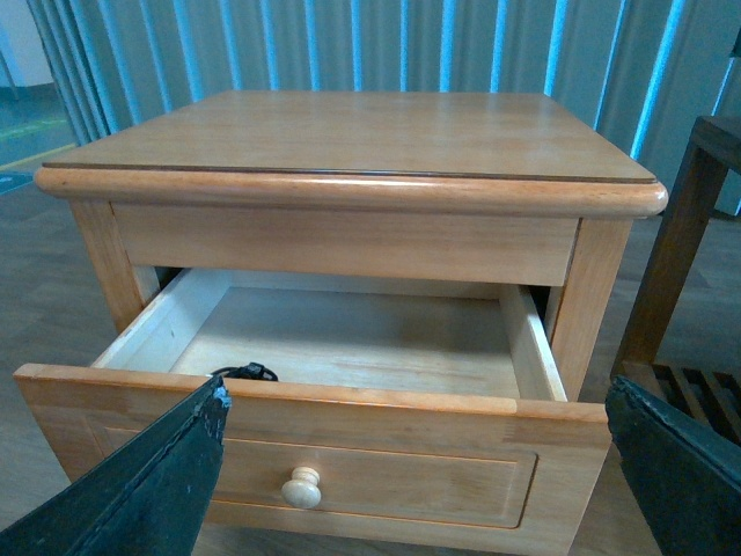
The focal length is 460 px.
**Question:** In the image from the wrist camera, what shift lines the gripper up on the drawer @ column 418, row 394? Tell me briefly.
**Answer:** I'd say 2 cm right and 12 cm down.

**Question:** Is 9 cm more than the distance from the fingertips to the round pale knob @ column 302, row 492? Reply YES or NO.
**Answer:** NO.

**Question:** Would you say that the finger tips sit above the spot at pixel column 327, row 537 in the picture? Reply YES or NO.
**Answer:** YES.

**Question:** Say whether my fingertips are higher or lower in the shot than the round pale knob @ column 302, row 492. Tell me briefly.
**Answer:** In the shot, the fingertips appear higher than the round pale knob @ column 302, row 492.

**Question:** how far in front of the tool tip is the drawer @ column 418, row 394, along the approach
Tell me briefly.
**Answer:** About 13 cm along the axis.

